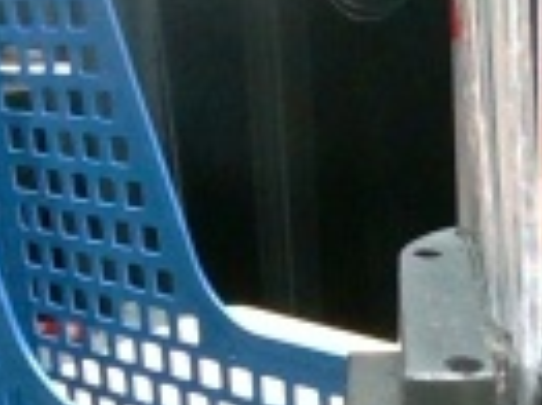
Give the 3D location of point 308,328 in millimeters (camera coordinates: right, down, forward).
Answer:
(26, 86, 608)

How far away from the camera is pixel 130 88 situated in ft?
1.233

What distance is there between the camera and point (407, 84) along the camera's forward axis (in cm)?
133.0

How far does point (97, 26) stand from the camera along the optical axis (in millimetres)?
379

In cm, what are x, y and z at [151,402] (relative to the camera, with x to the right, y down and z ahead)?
(-5.3, 9.1, 41.5)

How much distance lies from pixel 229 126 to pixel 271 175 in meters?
0.114

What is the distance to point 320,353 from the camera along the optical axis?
33.4cm

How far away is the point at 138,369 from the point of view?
414 millimetres

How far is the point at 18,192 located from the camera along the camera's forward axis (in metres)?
0.442

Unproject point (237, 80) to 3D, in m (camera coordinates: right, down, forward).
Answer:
(-0.050, -0.204, 1.557)

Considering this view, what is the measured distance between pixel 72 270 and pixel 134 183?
56mm

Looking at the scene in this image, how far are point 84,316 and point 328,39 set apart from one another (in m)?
1.048

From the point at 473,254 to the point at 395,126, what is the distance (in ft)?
4.163

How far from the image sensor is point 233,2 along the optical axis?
1542 millimetres

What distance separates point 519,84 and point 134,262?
1.081 feet

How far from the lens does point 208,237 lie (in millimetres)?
1641

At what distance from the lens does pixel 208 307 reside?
1.225 ft
